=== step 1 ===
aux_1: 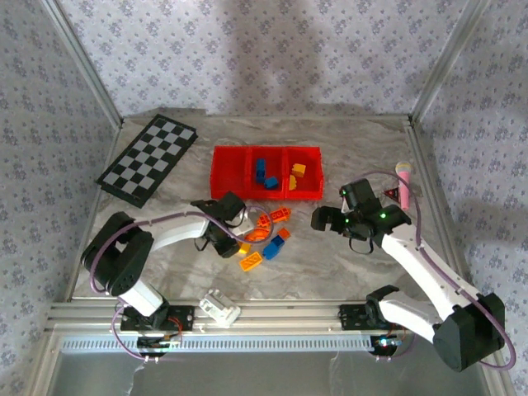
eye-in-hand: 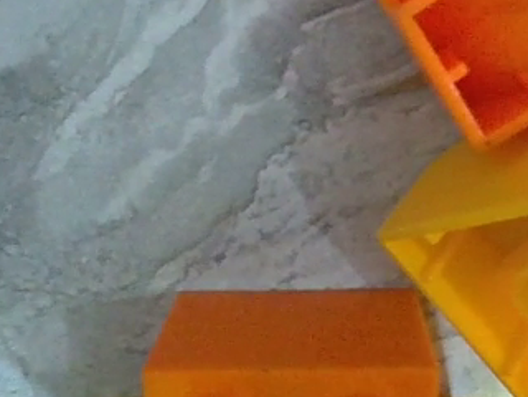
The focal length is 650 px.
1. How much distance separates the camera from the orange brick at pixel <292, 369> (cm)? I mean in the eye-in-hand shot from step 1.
Somewhere near 7 cm.
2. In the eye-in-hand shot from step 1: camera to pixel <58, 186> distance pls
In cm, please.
It's 8 cm away.
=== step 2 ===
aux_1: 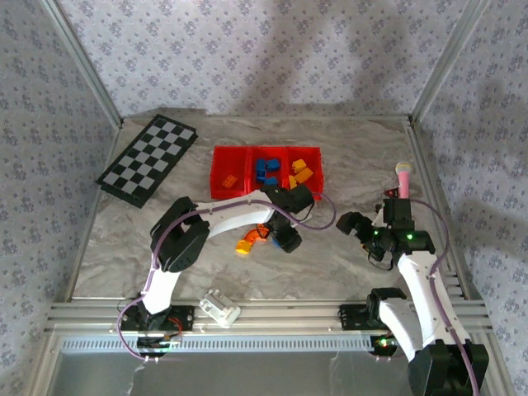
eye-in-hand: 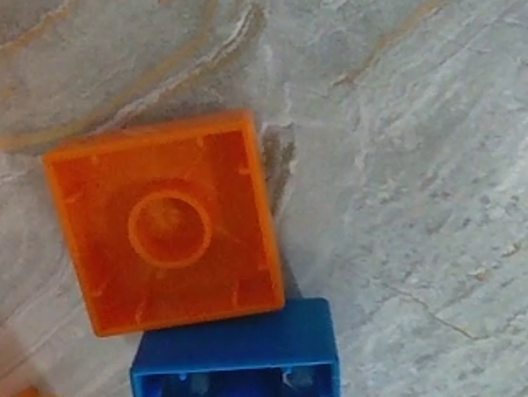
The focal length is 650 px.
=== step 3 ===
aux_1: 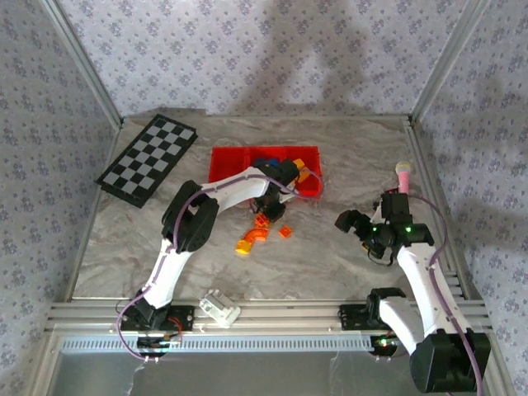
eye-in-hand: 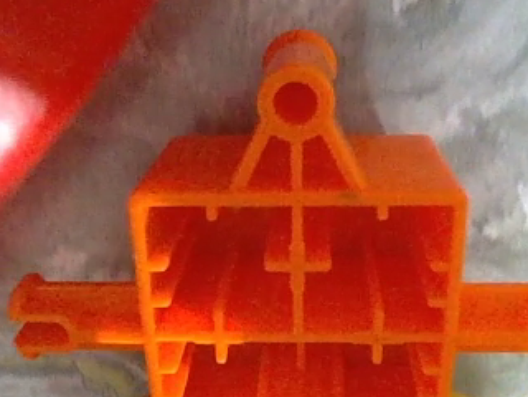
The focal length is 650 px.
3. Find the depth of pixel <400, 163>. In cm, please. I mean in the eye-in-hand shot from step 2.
11 cm from the camera.
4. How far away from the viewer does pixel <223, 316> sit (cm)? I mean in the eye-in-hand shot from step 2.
I'd estimate 11 cm.
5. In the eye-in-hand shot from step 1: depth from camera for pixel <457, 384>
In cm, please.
It's roughly 9 cm from the lens.
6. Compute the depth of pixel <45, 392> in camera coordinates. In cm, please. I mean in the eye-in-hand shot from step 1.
Depth: 9 cm.
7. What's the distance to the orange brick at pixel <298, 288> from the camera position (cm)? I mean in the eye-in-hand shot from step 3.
Maybe 6 cm.
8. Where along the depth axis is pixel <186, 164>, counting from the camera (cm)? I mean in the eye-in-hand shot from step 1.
Roughly 8 cm from the viewpoint.
